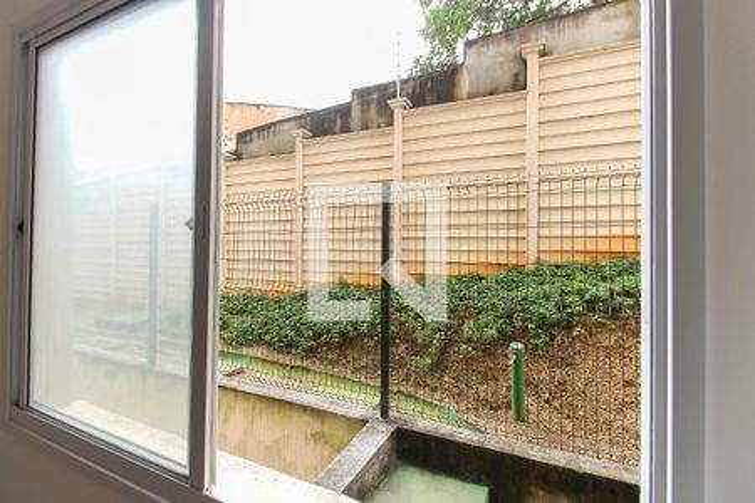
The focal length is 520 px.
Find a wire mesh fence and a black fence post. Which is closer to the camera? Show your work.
Wire mesh fence: pixel (492, 305), depth ≈ 351.1 cm
Black fence post: pixel (386, 302), depth ≈ 397.3 cm
Compare the depths: 351.1 < 397.3
Closer to the camera: wire mesh fence
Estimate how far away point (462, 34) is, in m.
3.582
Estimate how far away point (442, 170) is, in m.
3.804
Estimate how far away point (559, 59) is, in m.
3.282
